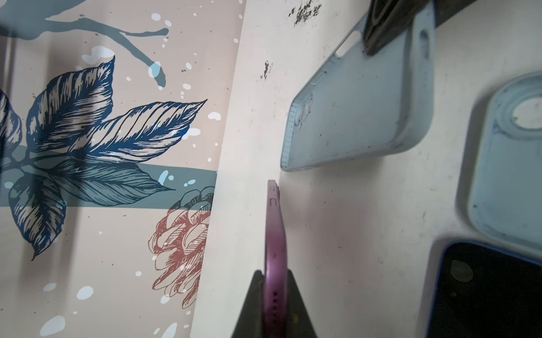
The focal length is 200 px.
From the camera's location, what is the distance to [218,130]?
17.66 inches

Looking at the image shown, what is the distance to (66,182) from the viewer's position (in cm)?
33.7

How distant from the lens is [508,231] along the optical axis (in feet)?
0.321

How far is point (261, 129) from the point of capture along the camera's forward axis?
0.304 metres

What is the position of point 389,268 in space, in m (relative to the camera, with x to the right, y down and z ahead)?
(0.082, 0.064, 0.139)

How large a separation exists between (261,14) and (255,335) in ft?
1.391

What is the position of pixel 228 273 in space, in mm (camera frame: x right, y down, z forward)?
(-72, 165, 341)

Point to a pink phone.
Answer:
(275,236)

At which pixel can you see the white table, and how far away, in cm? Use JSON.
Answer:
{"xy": [358, 236], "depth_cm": 16.0}

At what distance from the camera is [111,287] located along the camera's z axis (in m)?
0.391

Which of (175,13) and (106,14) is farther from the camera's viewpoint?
(175,13)

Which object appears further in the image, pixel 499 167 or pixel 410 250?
pixel 410 250

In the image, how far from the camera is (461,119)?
11.6 cm

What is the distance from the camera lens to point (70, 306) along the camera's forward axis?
364 millimetres

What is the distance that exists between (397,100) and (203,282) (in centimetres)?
47.4

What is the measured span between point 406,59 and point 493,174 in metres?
0.077

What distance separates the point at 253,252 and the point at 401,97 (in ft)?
0.845

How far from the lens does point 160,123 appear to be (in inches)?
15.51

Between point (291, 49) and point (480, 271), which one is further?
point (291, 49)
